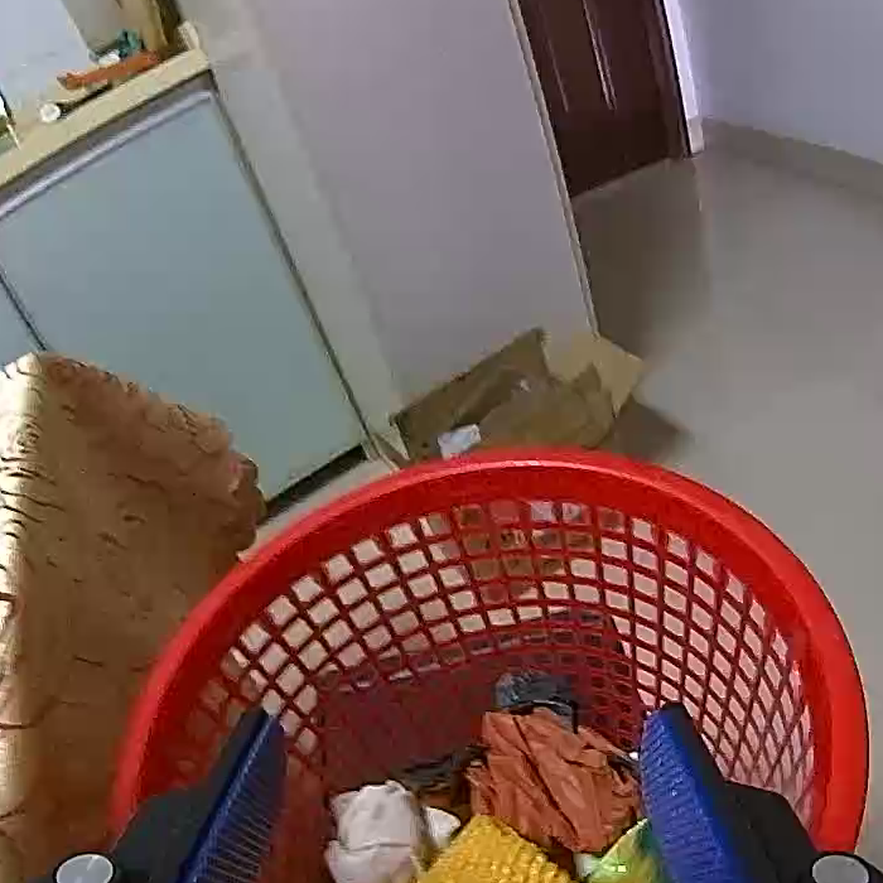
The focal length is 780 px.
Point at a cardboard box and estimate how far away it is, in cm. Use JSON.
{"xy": [530, 391], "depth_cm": 102.9}
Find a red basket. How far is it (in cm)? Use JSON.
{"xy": [376, 625], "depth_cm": 28.3}
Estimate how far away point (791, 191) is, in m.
1.726
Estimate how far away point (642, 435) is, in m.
1.253
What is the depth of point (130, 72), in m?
0.886
